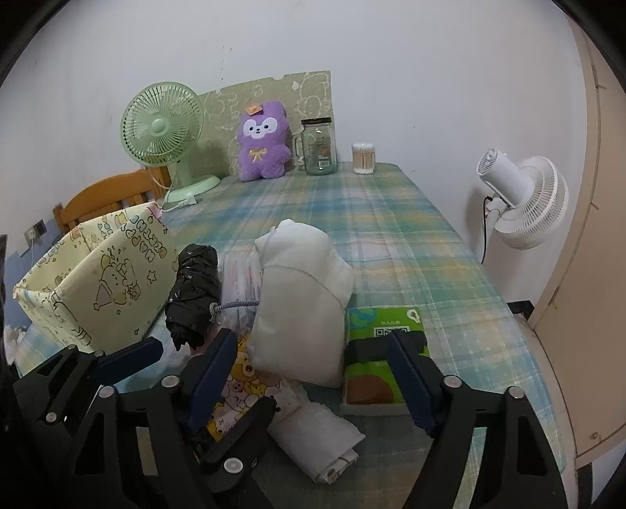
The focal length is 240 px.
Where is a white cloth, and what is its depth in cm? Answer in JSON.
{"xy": [298, 329], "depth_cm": 11.8}
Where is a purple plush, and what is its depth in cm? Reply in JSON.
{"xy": [261, 135], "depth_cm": 52.7}
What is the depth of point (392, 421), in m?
0.121
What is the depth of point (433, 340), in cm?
16.4
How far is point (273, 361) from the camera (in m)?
0.111
